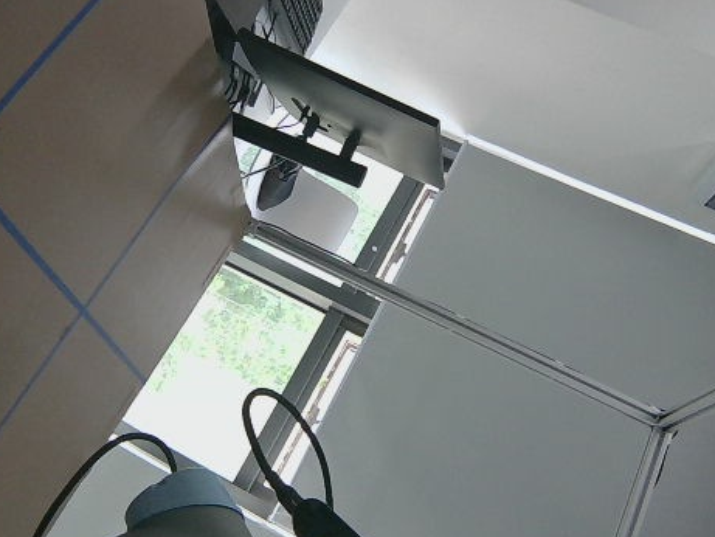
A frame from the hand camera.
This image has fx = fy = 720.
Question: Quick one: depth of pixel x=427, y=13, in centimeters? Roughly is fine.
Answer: 256 centimeters

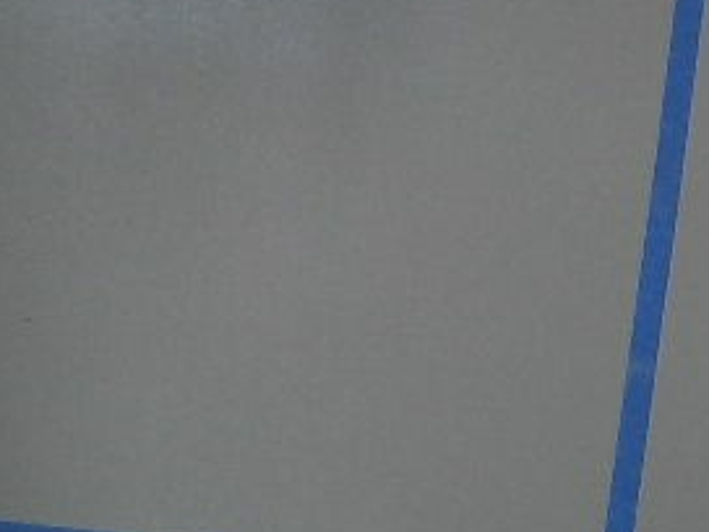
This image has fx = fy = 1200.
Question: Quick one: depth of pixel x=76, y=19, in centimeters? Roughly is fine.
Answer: 37 centimeters

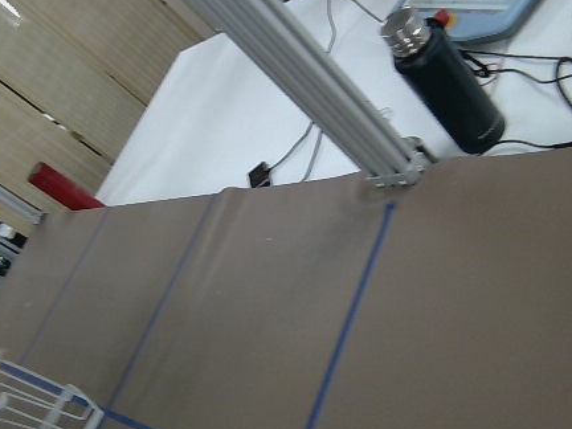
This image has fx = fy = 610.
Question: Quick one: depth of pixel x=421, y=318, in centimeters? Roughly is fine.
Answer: 62 centimeters

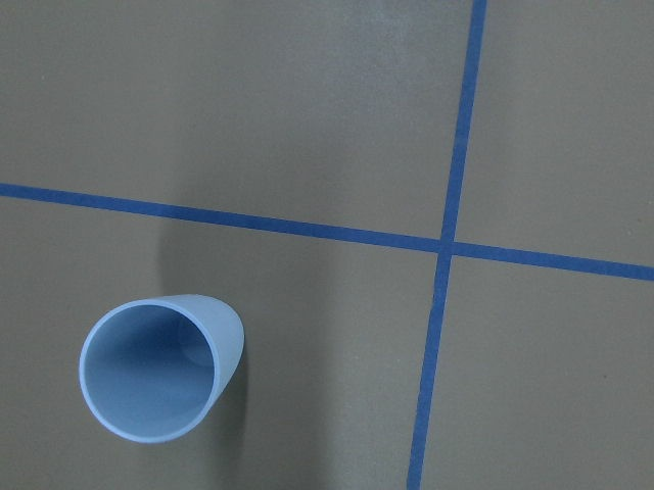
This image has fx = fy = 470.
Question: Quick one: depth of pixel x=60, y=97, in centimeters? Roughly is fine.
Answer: 37 centimeters

